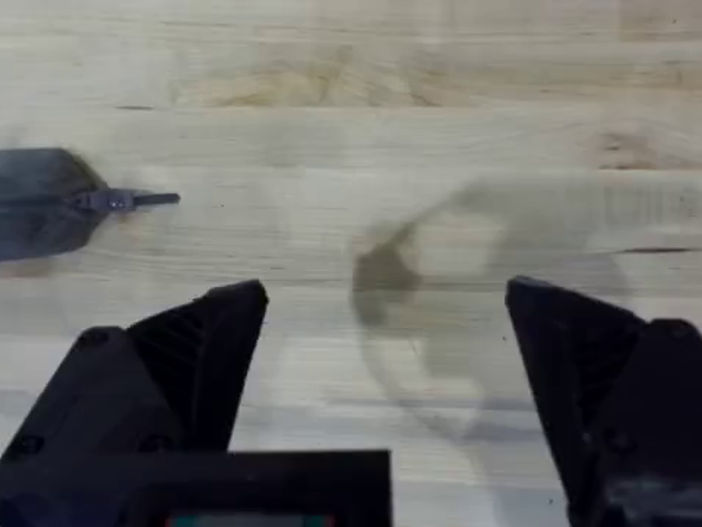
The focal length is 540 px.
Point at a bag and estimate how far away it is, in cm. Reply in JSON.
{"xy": [3, 204], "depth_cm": 35.2}
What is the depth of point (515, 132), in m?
0.390
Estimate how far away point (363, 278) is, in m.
0.404
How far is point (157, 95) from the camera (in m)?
0.414
